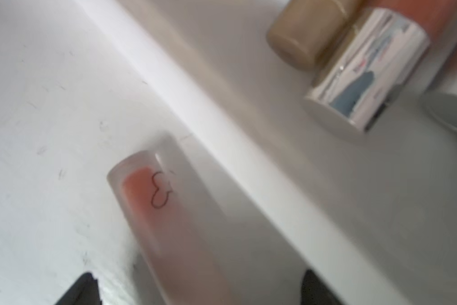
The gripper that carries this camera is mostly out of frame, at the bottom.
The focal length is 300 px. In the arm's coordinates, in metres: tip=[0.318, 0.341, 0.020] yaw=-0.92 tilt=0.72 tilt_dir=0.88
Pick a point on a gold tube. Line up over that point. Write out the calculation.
Gold tube: at (304, 35)
Spot straight below the gripper: (200, 287)
Error right in the image ≈ 0.036 m
Error up in the image ≈ 0.073 m
Image right, in the arm's axes = (cos(yaw), sin(yaw)) = (cos(-0.92), sin(-0.92)) = (0.606, -0.796)
Image up, in the arm's axes = (-sin(yaw), cos(yaw)) = (0.796, 0.606)
Move = error right × image right + error up × image up = 0.036 × (0.606, -0.796) + 0.073 × (0.796, 0.606) = (0.080, 0.016) m
Target = tip + move = (0.318, 0.341) + (0.080, 0.016) = (0.398, 0.357) m
Length of the move = √(0.080² + 0.016²) = 0.082 m
Lined up already (within 0.02 m)? 0.082 ≥ 0.02, so no
